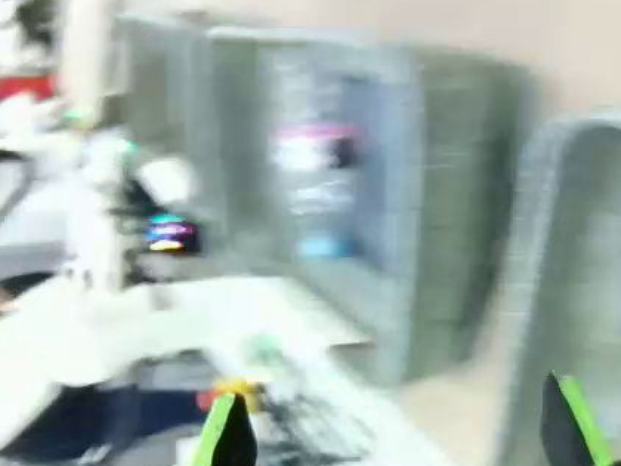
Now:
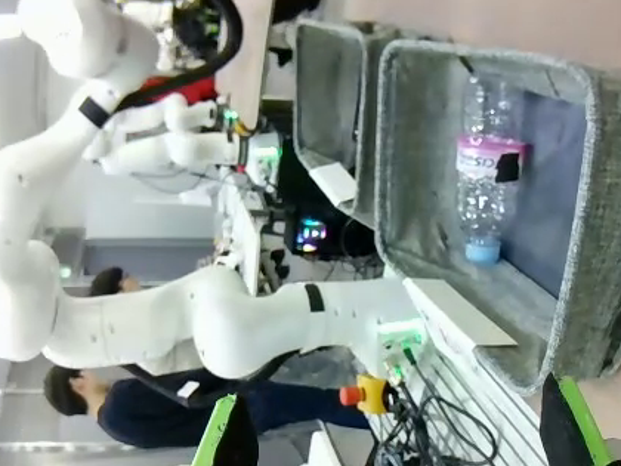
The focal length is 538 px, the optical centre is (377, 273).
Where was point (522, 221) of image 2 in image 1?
[359, 213]
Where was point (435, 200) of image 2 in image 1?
[272, 193]
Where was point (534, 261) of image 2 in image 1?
[378, 253]
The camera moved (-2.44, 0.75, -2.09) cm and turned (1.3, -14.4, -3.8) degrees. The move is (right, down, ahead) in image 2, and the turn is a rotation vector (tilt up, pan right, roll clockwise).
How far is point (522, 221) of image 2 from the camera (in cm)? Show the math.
Match in image 1: (359, 213)
Lens distortion: small
Corrected for the turn = (359, 213) rotated by (-1.3, 14.4, 3.8) degrees = (500, 228)
Disparity in x = 500 − 522 = -22 px
Pixels from centre = 500 − 377 = 123 px
Depth = (focal length × move right − pixels from centre × move ahead) / disparity = (538 × (-2.44) − 123 × (-2.09)) / (-22) = (-1312.72 − (-257.07)) / (-22) = -1055.65 / (-22) = 48.0 cm
